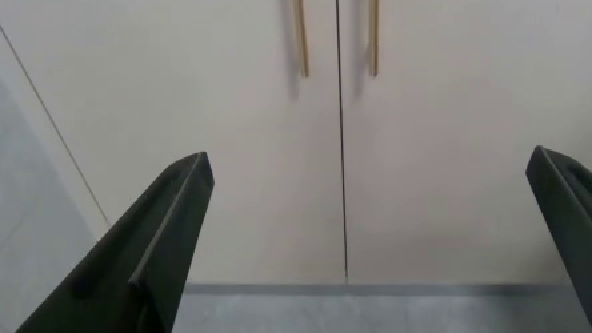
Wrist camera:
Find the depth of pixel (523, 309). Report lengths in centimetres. The camera is 79 centimetres from pixel (523, 309).
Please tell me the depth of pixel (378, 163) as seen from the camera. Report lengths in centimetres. 59 centimetres, roughly.
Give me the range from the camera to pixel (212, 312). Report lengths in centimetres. Pixel (212, 312) sits about 87 centimetres away.
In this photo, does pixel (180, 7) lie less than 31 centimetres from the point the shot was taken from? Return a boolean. False
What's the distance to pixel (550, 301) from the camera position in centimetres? It's 79 centimetres away.
